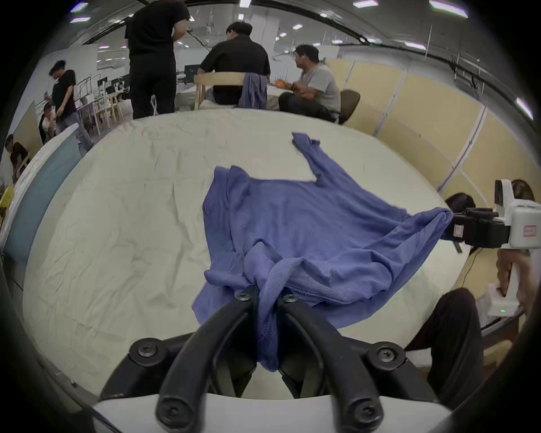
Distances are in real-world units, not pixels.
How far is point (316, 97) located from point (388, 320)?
1527 millimetres

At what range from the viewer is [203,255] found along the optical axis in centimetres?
23.0

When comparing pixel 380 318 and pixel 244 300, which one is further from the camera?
pixel 380 318

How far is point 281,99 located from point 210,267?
158.2 centimetres

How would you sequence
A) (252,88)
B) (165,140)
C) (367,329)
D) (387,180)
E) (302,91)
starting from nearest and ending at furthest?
(367,329) < (165,140) < (387,180) < (252,88) < (302,91)

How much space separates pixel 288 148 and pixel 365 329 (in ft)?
1.747

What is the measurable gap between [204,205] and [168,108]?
1.183 meters

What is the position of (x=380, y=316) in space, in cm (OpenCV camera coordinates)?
(18.7, 16.9, 19.7)

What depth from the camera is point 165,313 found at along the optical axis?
0.534ft

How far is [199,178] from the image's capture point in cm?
33.9

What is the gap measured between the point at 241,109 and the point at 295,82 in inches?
31.38

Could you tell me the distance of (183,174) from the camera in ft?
1.117

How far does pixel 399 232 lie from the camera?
0.269 metres

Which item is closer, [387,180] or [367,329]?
[367,329]

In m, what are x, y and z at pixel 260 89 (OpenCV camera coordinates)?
(-0.075, -0.915, 0.906)

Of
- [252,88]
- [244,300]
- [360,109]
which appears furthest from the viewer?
[360,109]

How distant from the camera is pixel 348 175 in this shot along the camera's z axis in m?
0.448

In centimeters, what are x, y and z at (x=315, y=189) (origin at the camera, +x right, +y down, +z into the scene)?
(10.8, -6.9, 37.7)

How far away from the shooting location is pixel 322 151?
529 mm

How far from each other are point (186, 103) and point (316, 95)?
1.421 meters

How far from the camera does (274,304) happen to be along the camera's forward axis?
3.47 inches

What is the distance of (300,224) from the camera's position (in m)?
0.298

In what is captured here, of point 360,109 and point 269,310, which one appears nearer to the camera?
point 269,310
